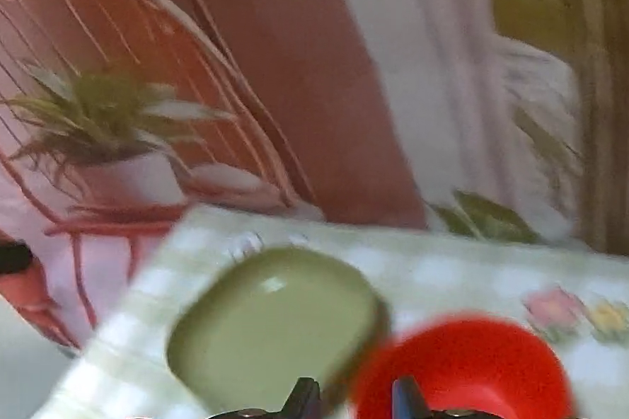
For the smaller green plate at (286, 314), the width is one hundred forty-nine millimetres.
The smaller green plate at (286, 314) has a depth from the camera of four hundred eleven millimetres.
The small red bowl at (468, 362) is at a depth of three hundred sixteen millimetres.
